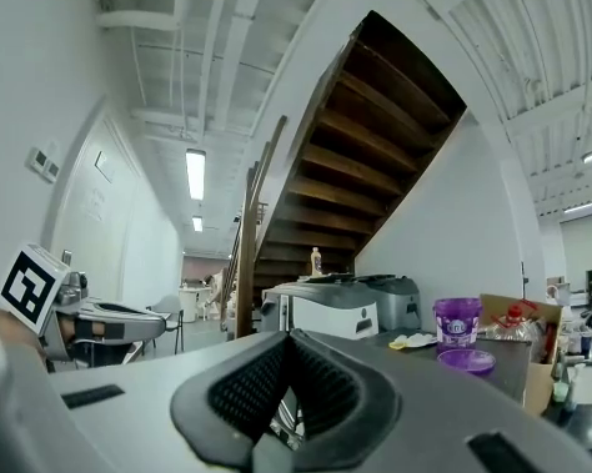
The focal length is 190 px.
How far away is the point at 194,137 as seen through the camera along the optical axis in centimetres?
157.4

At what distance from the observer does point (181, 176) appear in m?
2.567

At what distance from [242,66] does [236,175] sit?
152.6 cm

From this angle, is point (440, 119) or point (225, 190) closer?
point (440, 119)

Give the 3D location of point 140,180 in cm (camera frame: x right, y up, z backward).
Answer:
(-171.5, 63.3, -168.4)

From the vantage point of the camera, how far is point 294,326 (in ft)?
3.084

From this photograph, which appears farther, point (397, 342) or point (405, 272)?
point (405, 272)

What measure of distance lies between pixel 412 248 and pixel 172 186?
3.516 metres

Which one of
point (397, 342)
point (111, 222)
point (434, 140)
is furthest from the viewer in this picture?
point (434, 140)

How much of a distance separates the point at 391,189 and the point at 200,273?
393.9 cm

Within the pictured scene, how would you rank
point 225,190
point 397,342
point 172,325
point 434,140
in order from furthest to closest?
point 225,190
point 172,325
point 434,140
point 397,342

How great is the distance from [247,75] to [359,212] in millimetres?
1628

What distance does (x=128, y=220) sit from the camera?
153.1 cm

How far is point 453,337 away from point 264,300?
3.426 feet

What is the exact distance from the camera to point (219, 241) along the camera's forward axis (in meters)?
4.141

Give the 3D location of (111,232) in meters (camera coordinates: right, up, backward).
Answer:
(-1.599, 0.039, -1.238)

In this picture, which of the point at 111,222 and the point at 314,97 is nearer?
the point at 314,97

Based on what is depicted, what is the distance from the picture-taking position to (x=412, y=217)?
5.465ft

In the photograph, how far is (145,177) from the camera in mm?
1808

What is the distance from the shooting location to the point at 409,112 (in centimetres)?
125.8

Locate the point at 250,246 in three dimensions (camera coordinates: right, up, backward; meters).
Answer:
(-0.469, -0.103, -1.908)

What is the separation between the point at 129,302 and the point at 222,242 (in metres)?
2.651

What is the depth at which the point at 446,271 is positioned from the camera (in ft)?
4.336
